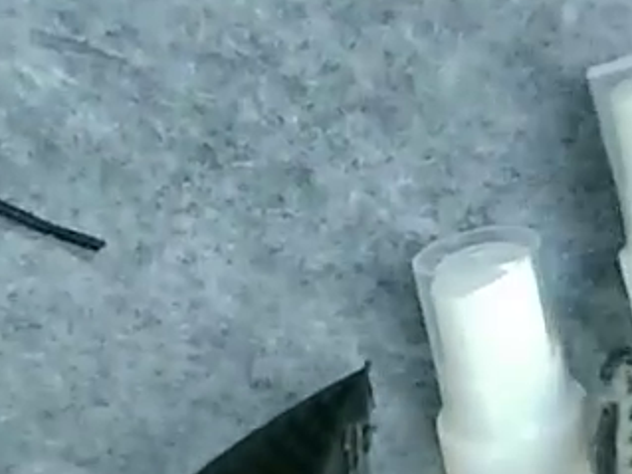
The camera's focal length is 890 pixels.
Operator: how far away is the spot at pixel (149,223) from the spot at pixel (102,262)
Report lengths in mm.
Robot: 10 mm
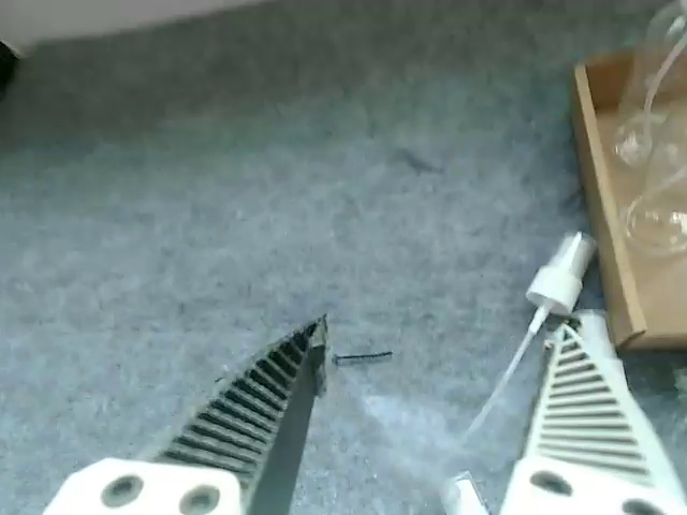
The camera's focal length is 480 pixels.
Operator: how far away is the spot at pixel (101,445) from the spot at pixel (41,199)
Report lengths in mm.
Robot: 211 mm
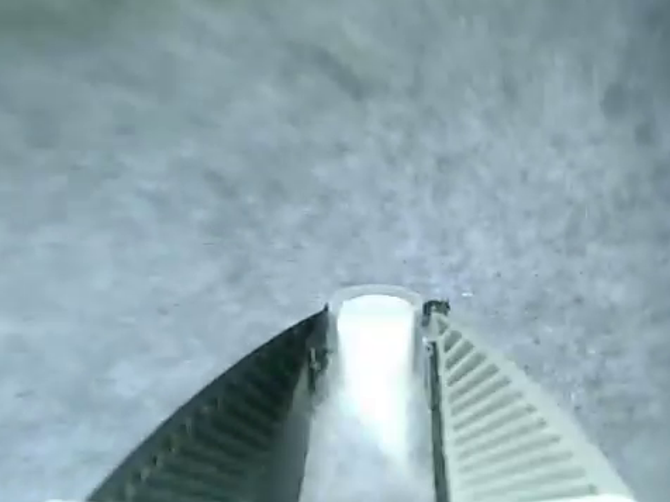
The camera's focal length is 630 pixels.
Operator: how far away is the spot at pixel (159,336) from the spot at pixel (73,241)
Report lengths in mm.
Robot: 40 mm
